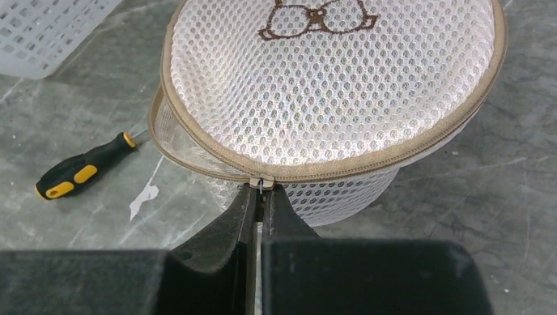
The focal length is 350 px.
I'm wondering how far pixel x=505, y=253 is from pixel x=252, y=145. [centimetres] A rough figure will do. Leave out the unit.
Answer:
20
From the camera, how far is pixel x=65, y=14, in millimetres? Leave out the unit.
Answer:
286
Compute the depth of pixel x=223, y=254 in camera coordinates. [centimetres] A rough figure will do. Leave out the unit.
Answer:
7
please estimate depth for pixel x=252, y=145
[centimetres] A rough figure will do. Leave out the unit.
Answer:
14
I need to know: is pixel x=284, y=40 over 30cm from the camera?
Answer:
no
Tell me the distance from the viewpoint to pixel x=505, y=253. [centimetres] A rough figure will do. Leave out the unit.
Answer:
24
